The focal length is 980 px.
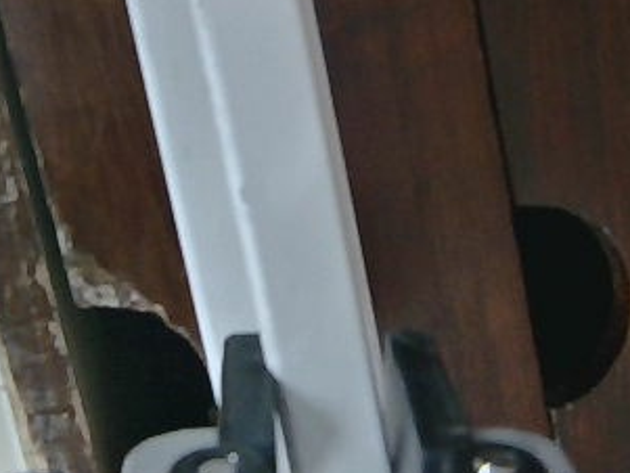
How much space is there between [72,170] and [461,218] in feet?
0.226

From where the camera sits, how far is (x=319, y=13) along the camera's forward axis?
0.165 m

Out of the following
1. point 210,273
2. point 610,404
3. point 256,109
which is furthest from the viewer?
point 610,404

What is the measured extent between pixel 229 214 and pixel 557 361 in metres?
0.073

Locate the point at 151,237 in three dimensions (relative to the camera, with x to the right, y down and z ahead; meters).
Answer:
(-0.028, 0.000, 0.169)

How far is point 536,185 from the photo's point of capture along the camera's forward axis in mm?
179

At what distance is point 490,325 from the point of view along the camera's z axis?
18.3cm

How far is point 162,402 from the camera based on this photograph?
0.179 metres

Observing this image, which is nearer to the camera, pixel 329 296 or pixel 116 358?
pixel 329 296

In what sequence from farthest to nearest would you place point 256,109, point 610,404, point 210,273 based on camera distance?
point 610,404, point 210,273, point 256,109

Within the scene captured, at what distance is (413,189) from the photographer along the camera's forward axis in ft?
0.572

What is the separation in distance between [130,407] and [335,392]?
50mm

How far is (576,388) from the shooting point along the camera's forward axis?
0.624ft

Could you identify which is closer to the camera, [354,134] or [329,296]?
[329,296]

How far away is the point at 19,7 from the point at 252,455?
85 mm

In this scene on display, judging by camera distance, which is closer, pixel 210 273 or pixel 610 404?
pixel 210 273

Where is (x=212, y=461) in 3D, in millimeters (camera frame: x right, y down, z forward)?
(-12, 25, 113)

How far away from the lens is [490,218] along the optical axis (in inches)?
7.01

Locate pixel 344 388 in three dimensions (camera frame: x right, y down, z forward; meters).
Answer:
(0.004, 0.021, 0.143)

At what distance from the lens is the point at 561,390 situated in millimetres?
190

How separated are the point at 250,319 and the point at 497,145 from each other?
0.054 metres

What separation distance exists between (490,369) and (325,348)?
0.177 ft

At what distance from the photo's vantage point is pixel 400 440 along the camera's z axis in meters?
0.148
